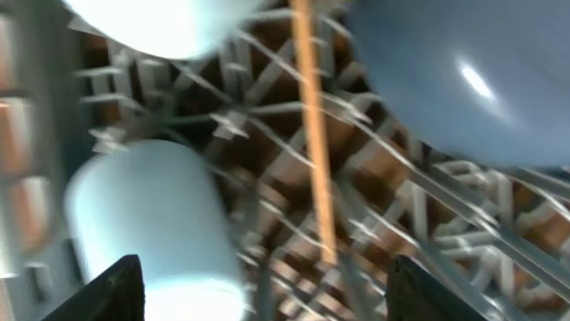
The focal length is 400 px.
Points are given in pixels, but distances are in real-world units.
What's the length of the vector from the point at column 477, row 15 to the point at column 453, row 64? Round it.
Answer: About 2cm
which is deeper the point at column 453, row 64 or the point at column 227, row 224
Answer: The point at column 227, row 224
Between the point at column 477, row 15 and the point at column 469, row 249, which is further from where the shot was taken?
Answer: The point at column 469, row 249
